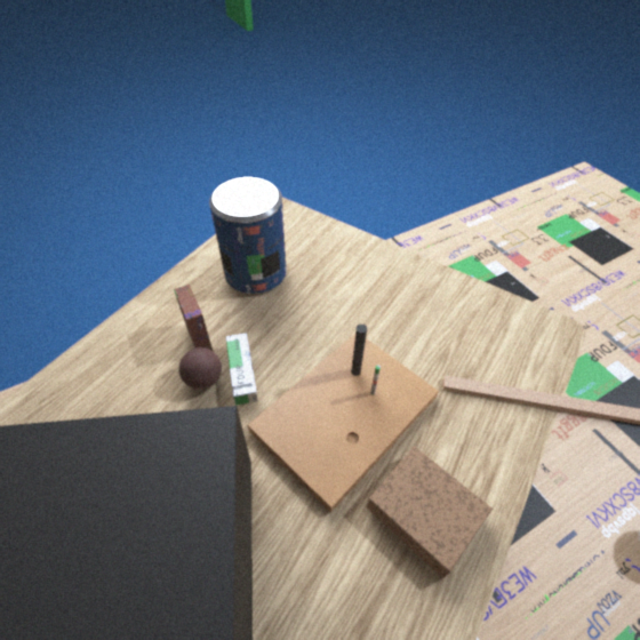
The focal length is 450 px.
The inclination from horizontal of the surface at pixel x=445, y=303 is 0°.
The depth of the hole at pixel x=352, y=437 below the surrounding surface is 0.4 centimeters.
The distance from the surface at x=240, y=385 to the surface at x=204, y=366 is 3.8 centimeters.
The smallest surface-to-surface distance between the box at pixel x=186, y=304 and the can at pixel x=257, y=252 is 5.6 centimeters.
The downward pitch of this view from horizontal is 50°.
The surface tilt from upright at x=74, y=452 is 90°.
